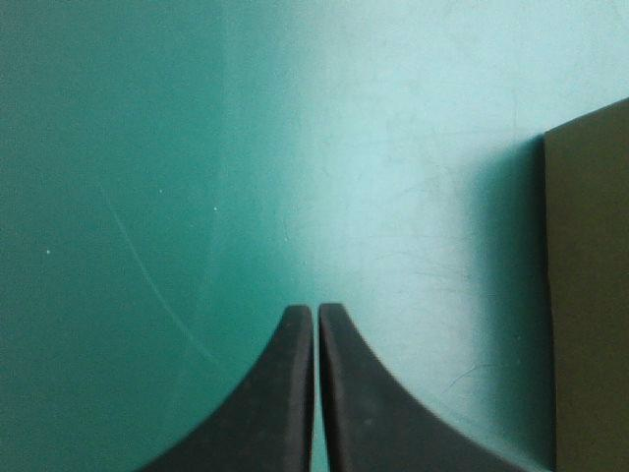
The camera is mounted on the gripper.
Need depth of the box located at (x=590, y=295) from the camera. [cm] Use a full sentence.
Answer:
From the viewpoint of this photo, the box located at (x=590, y=295) is 22.5cm away.
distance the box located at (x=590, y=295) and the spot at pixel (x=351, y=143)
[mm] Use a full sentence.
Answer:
The distance from the box located at (x=590, y=295) to the spot at pixel (x=351, y=143) is 136mm.
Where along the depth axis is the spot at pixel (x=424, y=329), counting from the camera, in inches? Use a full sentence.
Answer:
In this image, the depth of the spot at pixel (x=424, y=329) is roughly 10.1in.
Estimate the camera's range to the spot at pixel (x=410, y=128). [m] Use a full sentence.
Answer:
The spot at pixel (x=410, y=128) is at a depth of 0.265m.
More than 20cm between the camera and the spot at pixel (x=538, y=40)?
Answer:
Yes.
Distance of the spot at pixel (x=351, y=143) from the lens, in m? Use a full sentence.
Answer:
The z-distance from the camera to the spot at pixel (x=351, y=143) is 0.262m.
